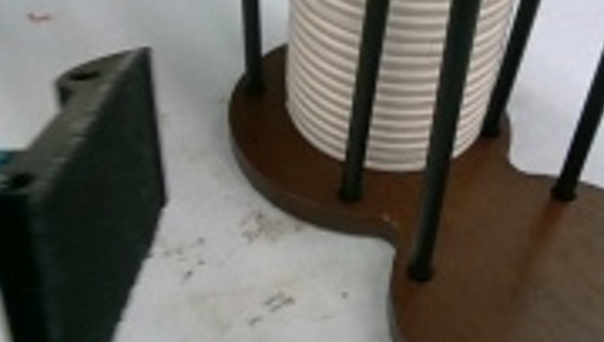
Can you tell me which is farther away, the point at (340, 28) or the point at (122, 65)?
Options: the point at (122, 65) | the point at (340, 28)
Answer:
the point at (340, 28)
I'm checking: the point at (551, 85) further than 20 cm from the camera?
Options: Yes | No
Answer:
Yes
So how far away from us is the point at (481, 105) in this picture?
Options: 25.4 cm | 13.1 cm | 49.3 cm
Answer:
25.4 cm
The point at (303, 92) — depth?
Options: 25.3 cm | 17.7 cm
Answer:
25.3 cm
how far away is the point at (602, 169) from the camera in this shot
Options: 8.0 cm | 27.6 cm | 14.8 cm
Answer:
27.6 cm
